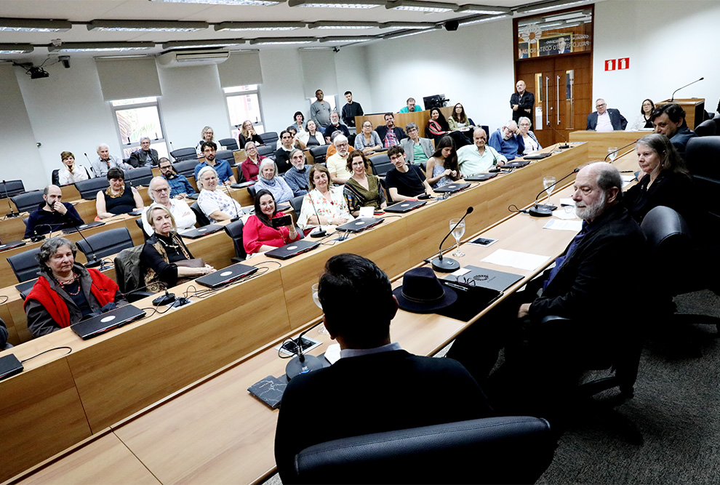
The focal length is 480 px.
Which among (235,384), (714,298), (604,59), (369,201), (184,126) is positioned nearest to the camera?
(235,384)

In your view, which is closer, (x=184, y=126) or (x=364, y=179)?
(x=364, y=179)

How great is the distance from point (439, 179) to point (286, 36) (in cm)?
655

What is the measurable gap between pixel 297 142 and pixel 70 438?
21.9 feet

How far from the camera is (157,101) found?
11.2 metres

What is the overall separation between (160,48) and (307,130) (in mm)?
3472

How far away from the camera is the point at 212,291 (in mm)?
2592

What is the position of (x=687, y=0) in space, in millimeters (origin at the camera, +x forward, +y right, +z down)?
(8281, 5693, -4208)

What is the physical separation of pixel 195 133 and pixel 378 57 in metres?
5.83

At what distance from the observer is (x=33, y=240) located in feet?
15.5

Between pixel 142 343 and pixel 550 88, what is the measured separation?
35.3ft

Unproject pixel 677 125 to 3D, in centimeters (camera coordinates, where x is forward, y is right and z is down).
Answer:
(429, 285, -105)

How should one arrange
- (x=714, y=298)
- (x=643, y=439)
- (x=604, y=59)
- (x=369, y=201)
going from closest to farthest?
(x=643, y=439) < (x=714, y=298) < (x=369, y=201) < (x=604, y=59)

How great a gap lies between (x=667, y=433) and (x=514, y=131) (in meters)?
4.86

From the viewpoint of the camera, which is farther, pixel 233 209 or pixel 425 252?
pixel 233 209

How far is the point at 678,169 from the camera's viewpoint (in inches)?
122

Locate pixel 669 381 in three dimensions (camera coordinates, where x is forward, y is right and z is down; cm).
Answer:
(263, 171, 77)

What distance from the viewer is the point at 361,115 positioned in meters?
12.2

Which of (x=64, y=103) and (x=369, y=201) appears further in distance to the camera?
(x=64, y=103)

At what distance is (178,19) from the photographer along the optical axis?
7.07 metres

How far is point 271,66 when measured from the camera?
12.8 meters

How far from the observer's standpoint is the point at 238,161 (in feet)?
31.1

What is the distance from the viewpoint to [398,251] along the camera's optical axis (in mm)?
3752
